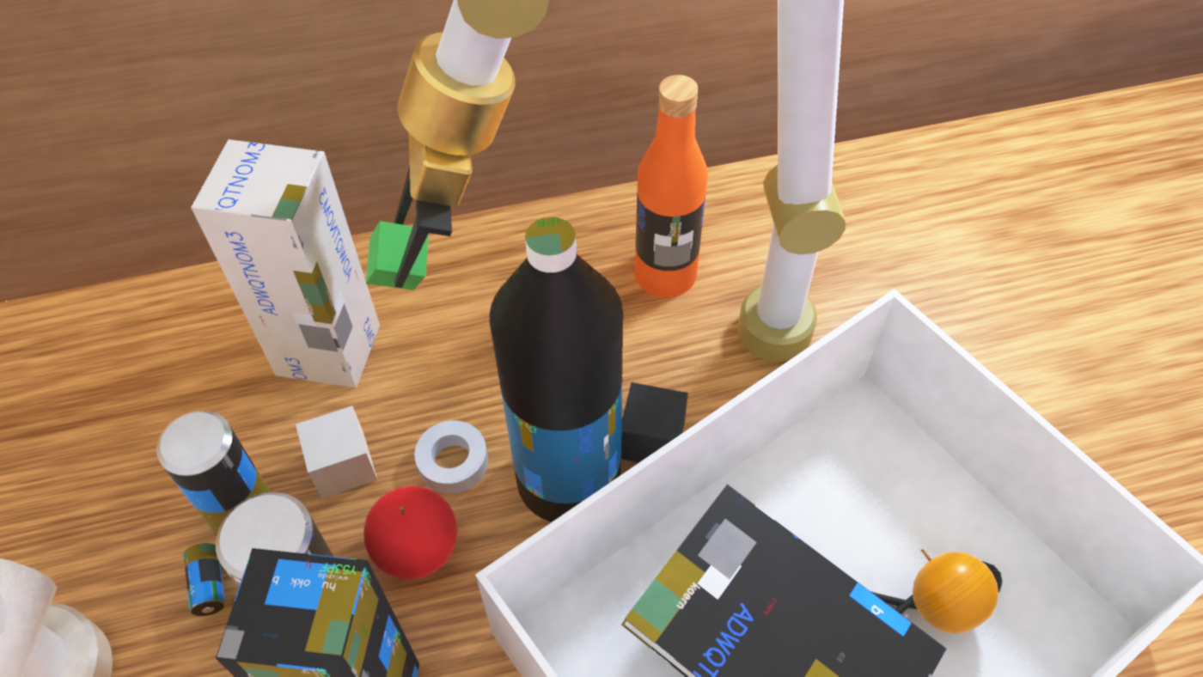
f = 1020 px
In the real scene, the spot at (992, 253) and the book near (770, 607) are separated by 47.5 centimetres, point to point.
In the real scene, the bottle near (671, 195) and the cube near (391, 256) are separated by 24.0 centimetres, point to point.
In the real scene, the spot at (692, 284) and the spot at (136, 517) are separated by 52.7 centimetres, point to point.
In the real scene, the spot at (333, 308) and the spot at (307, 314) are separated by 2.1 centimetres, point to point.
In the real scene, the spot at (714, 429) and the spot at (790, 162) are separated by 20.4 centimetres, point to point.
